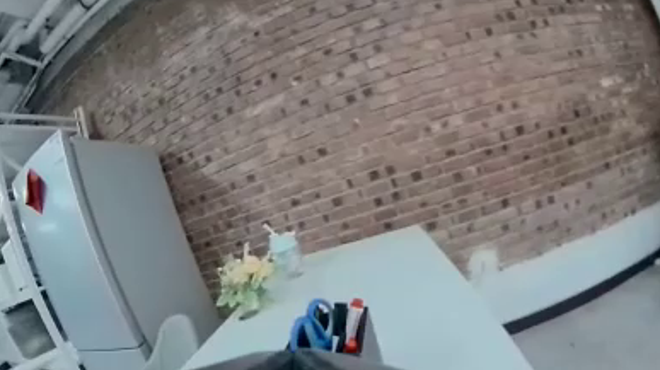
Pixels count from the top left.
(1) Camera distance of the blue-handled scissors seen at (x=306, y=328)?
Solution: 260 millimeters
